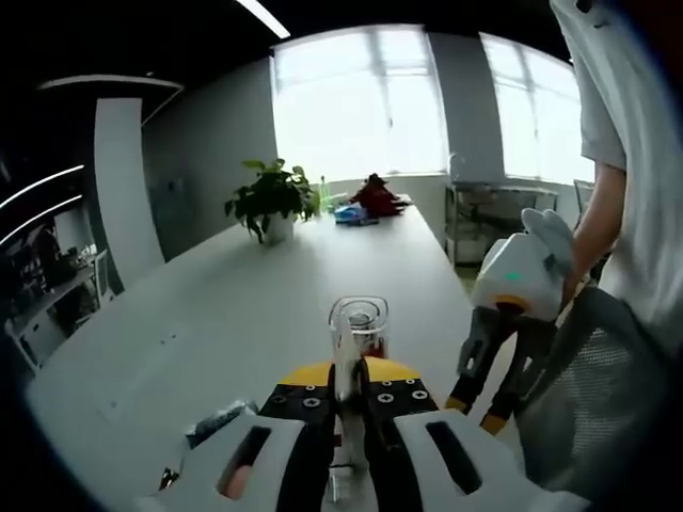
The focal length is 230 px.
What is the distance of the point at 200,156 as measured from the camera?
226.8 cm

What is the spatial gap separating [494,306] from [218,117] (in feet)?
10.21

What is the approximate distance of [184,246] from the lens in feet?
9.02

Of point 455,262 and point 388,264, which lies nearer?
point 388,264

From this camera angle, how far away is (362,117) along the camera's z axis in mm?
2011

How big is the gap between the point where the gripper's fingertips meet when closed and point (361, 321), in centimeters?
2.5

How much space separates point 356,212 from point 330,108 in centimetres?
169.4

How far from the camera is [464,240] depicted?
195.0 cm

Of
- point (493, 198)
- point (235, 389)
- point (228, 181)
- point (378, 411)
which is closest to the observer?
point (378, 411)

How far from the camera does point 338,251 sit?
72.4 cm

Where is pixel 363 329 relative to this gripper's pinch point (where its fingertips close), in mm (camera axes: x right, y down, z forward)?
(14, -3, 15)

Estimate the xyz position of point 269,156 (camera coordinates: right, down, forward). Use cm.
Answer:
(-84.8, -110.0, 222.9)

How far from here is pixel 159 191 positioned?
2.46m

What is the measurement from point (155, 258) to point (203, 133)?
5.533 feet

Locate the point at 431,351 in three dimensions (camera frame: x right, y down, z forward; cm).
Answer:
(12.7, 14.3, 29.8)

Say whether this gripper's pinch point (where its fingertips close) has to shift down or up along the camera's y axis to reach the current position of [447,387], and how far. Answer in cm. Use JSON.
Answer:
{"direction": "down", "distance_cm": 11.9}

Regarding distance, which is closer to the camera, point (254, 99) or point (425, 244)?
point (425, 244)

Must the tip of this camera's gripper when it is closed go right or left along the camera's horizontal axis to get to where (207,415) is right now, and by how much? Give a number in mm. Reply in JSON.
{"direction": "left", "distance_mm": 187}

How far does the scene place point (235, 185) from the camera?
2378 millimetres

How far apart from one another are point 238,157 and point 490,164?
2.81 metres

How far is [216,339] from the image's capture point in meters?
0.36

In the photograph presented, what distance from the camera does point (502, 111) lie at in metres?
1.65

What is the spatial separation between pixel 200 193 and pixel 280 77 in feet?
5.83

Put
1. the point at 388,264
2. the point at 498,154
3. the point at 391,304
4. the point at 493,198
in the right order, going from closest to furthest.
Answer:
the point at 391,304 < the point at 388,264 < the point at 493,198 < the point at 498,154

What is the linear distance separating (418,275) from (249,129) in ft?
8.33

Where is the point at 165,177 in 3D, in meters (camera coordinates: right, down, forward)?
(-2.670, -1.156, 2.402)

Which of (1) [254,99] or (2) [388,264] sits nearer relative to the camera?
(2) [388,264]
